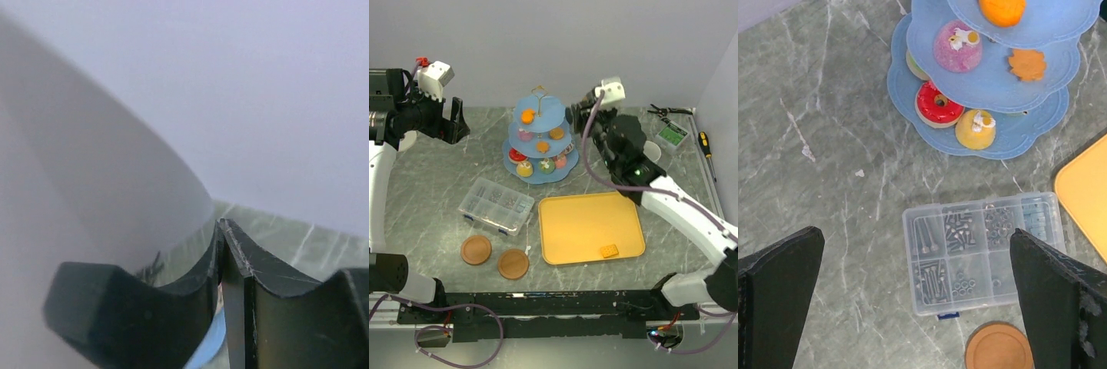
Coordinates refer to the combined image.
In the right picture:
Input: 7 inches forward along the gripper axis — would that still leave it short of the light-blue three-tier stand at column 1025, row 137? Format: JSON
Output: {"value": true}
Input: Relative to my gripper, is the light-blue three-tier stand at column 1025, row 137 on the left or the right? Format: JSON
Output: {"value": "right"}
